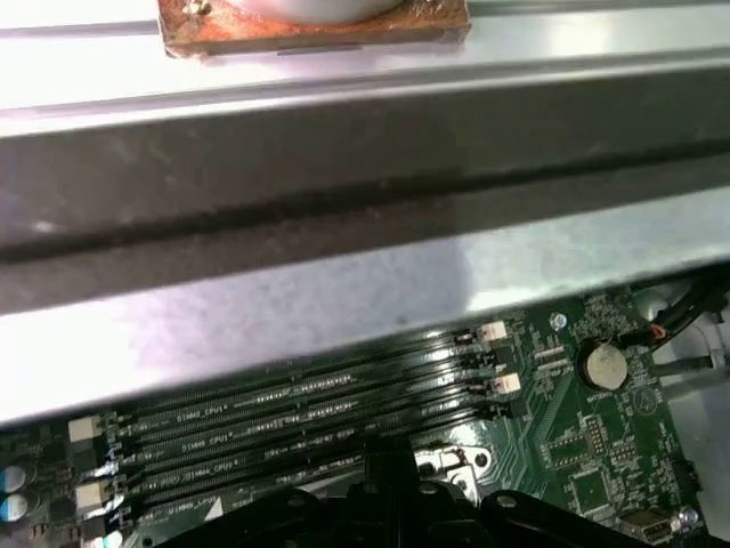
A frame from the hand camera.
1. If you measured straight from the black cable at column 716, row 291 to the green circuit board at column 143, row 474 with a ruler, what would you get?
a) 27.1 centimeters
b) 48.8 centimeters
a
